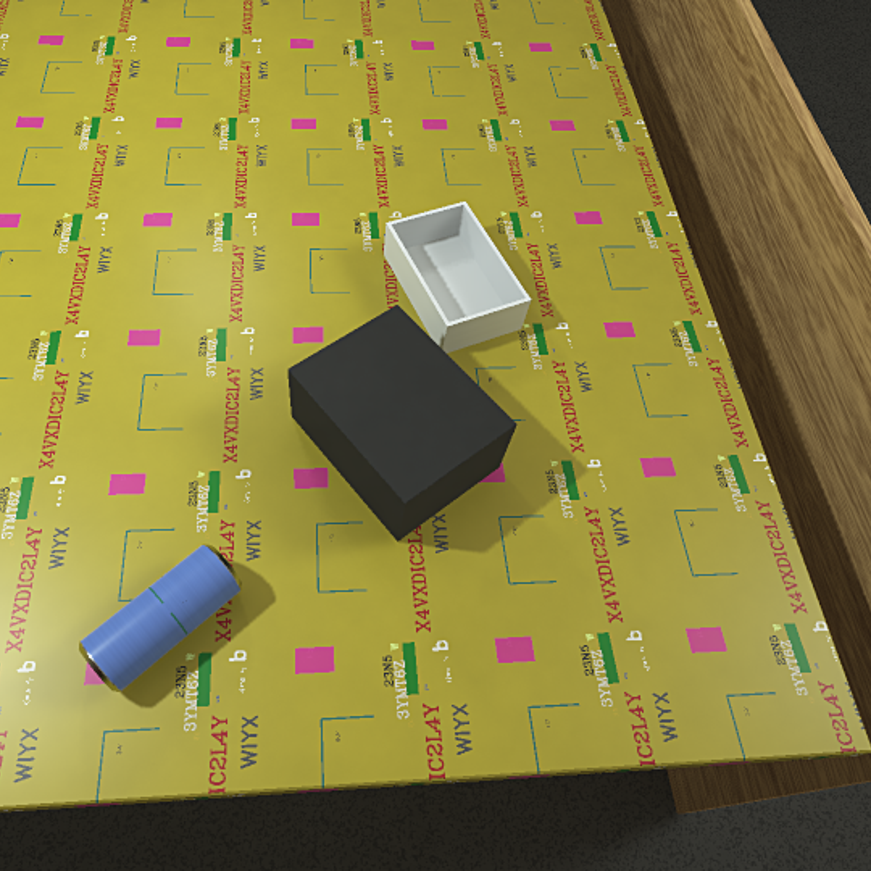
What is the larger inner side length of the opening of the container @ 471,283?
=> About 151 mm
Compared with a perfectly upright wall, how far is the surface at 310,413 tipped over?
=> About 0 degrees
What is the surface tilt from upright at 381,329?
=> About 90 degrees
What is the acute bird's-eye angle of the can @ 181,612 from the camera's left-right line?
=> About 46 degrees
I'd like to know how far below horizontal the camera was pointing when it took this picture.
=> About 59 degrees
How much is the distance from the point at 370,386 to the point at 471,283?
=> About 253 mm
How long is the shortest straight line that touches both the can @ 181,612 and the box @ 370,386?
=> About 142 mm
